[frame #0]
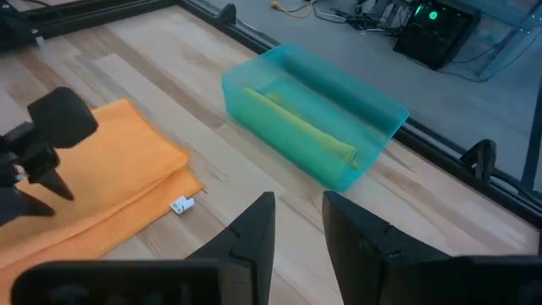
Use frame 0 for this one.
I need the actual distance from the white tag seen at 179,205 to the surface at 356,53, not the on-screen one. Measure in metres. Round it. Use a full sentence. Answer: The white tag seen at 179,205 and the surface at 356,53 are 2.4 m apart.
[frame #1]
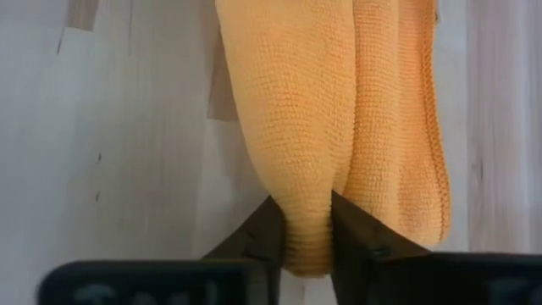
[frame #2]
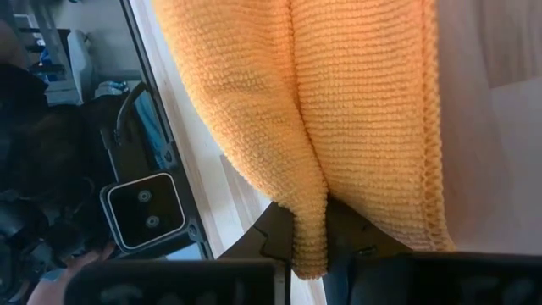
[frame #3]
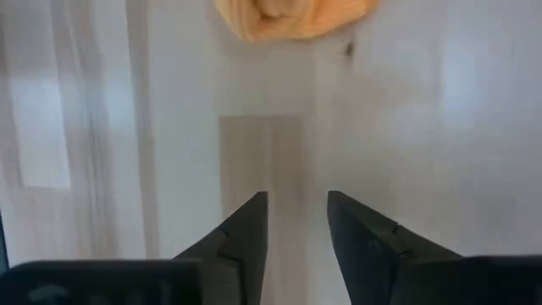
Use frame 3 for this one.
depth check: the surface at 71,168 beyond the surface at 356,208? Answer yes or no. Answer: Yes
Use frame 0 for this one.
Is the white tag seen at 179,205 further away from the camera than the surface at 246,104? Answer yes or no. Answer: No
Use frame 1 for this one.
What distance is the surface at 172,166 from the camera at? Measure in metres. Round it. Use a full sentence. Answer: The surface at 172,166 has a depth from the camera of 0.1 m.
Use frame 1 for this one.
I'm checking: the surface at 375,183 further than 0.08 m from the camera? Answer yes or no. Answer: Yes
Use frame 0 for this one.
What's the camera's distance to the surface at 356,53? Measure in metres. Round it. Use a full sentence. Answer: From the lens, the surface at 356,53 is about 2.4 m away.
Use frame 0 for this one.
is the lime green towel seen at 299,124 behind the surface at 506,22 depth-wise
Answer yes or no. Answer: No
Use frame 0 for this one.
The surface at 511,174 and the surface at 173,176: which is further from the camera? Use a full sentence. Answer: Of the surface at 511,174 and the surface at 173,176, the one farther from the camera is the surface at 511,174.
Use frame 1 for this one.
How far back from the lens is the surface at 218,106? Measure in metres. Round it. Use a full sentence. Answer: The distance from the camera to the surface at 218,106 is 0.1 m.
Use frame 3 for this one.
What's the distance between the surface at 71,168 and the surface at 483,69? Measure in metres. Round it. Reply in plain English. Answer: Straight-line distance, the surface at 71,168 to the surface at 483,69: 0.2 m.
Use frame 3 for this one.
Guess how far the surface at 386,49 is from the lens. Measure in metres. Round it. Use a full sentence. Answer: Looking through the camera, the surface at 386,49 is about 0.1 m away.
